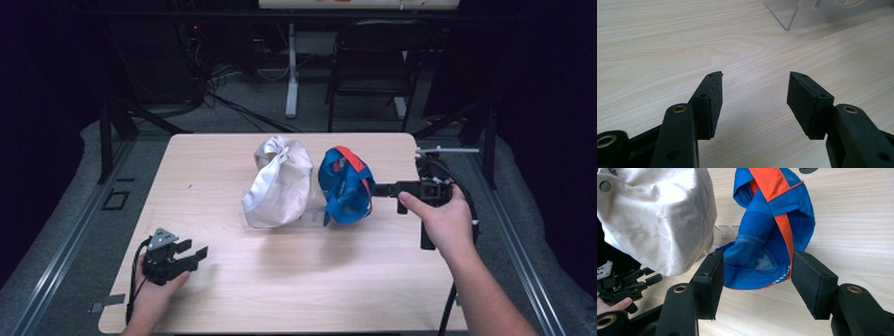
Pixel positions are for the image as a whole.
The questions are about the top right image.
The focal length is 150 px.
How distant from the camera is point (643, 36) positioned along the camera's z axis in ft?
0.532

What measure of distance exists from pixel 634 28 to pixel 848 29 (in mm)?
273

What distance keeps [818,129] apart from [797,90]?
0.023 meters

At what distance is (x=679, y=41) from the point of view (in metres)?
0.165

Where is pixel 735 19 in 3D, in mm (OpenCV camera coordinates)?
(-12, -84, 195)

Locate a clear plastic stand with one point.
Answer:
[792, 16]

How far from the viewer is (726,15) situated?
0.643 feet

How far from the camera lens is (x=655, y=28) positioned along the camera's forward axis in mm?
170

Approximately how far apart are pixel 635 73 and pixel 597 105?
0.037 metres

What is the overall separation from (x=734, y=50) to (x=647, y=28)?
10.1 centimetres

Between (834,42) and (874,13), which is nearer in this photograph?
(834,42)

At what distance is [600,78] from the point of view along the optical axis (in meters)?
0.132

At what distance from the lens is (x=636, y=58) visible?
5.80 inches

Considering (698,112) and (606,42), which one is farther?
(606,42)

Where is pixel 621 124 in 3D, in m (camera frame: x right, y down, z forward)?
(-0.096, 0.031, 0.116)

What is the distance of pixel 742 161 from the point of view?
113 mm

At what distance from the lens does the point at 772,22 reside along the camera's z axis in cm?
20.1

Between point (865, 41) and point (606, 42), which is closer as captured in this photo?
point (606, 42)
